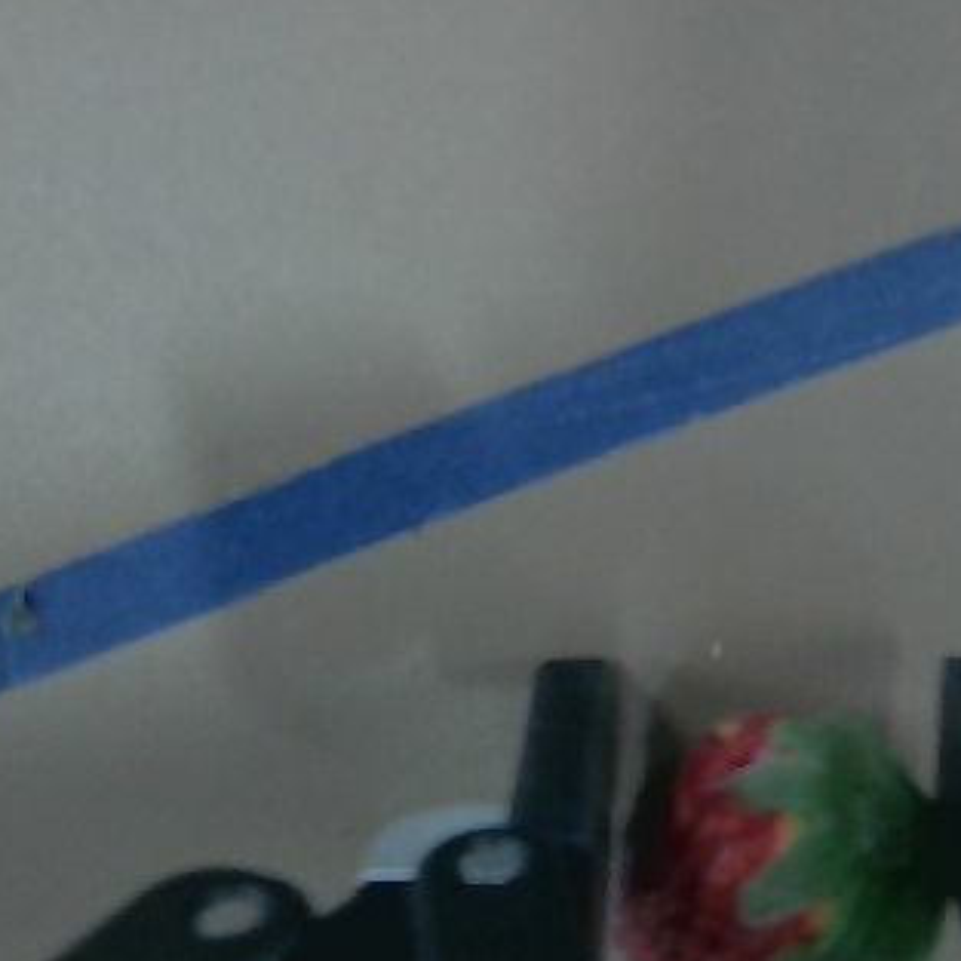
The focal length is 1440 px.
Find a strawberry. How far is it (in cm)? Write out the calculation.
Location: (784, 888)
Edge pixels: (636, 840), (941, 910)
Size in pixels = sqrt((941 - 636)**2 + (910 - 840)**2) = 313 px
Actual size ~ 3.1 cm
Distance from the camera = focal length * actual size / size in pixels = 1440 * 3.1 / 313 = 14.3 cm
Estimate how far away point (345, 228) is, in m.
0.14
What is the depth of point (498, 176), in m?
0.14
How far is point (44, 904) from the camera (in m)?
0.15
